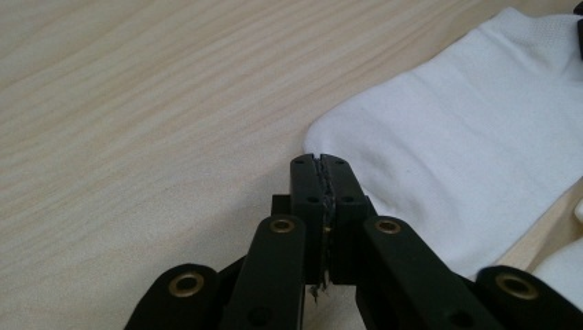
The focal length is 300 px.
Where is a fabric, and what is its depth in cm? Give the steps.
Location: (458, 138)
Opposite edges: (429, 62), (525, 231)
Span in pixels = √((525 − 429)² + (231 − 62)²) = 194 px
Real span ≈ 8.7 cm
Distance = focal length × real span ÷ span in pixels = 300 × 8.7 ÷ 194 = 13.5 cm
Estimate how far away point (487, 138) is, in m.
0.134
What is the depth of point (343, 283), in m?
0.077
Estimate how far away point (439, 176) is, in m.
0.123
